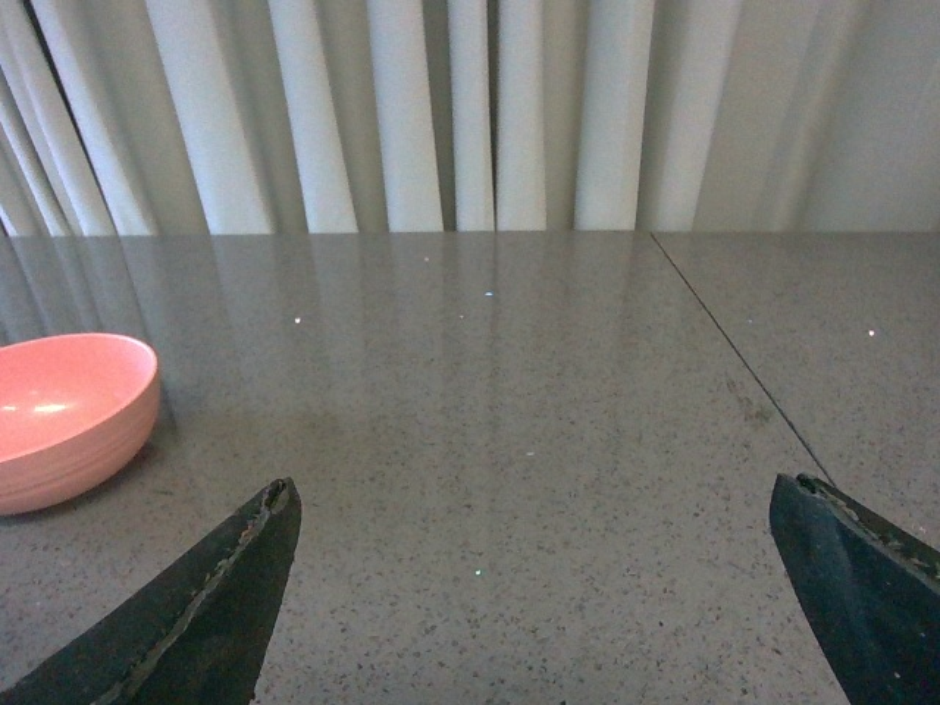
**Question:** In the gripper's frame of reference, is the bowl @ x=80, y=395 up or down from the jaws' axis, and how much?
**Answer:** down by 0.142m

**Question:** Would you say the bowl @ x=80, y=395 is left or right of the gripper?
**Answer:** left

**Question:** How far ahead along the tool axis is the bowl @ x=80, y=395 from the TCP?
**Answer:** 0.242m

